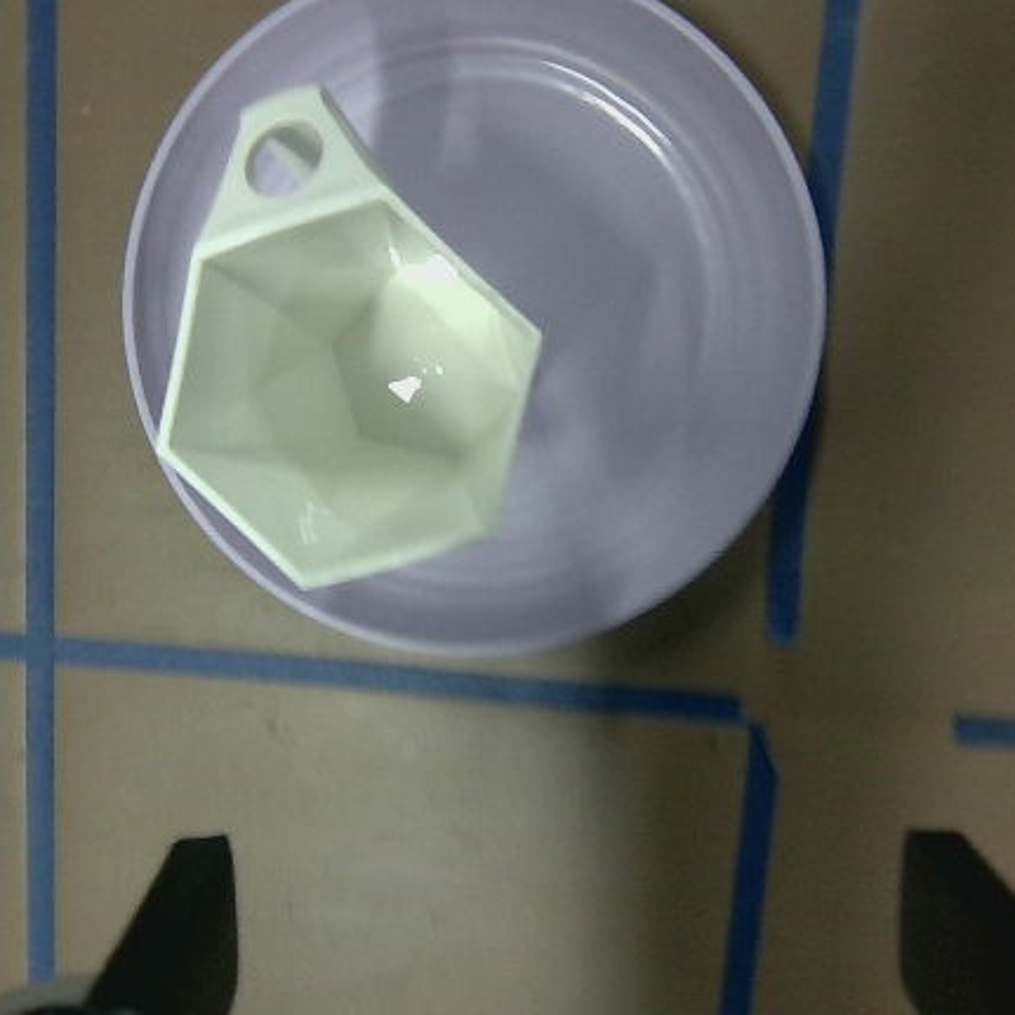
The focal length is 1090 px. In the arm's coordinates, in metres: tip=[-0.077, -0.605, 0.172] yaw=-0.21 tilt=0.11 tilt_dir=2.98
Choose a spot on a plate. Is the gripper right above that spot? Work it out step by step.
Plate: at (559, 121)
Spot straight below the gripper: (594, 584)
Error right in the image ≈ -0.011 m
Error up in the image ≈ 0.136 m
Image right, in the arm's axes = (cos(yaw), sin(yaw)) = (cos(-0.21), sin(-0.21)) = (0.978, -0.208)
Image up, in the arm's axes = (-sin(yaw), cos(yaw)) = (0.208, 0.978)
Move = error right * image right + error up * image up = -0.011 * (0.978, -0.208) + 0.136 * (0.208, 0.978) = (0.018, 0.135) m
Goal = tip + move = (-0.077, -0.605) + (0.018, 0.135) = (-0.059, -0.470) m
Distance to move = sqrt(0.018^2 + 0.135^2) = 0.136 m
Lined up (within 0.02 m)? 0.136 >= 0.02, so no
